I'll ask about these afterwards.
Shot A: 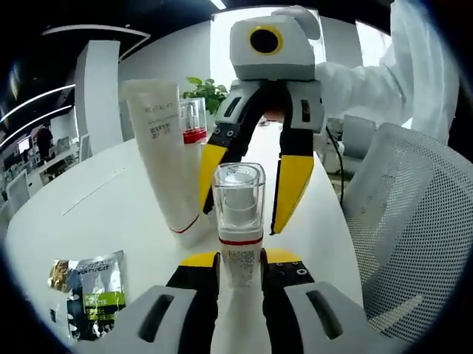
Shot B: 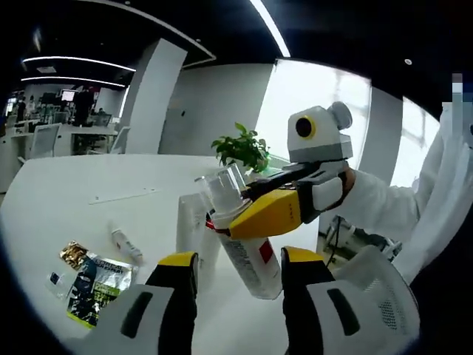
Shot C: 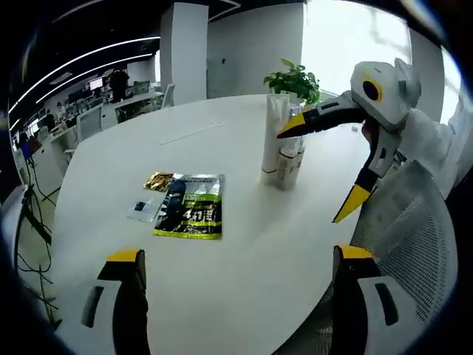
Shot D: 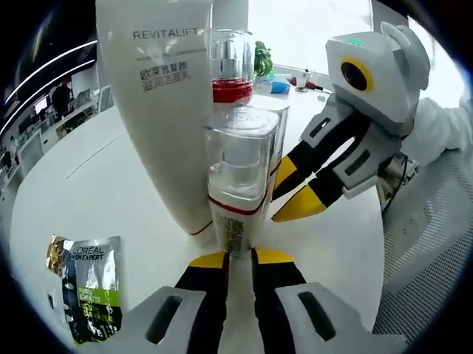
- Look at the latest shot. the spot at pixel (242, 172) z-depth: 6.8 cm.
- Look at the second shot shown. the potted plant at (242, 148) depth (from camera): 95.3 cm.
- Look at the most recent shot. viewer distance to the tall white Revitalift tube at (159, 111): 5.1 cm.
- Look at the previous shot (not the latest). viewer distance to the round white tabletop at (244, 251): 21.4 cm.
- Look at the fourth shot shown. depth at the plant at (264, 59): 66.0 cm.
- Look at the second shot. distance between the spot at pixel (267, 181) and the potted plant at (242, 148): 82.6 cm.
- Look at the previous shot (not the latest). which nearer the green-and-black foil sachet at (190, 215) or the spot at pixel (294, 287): The spot at pixel (294, 287).
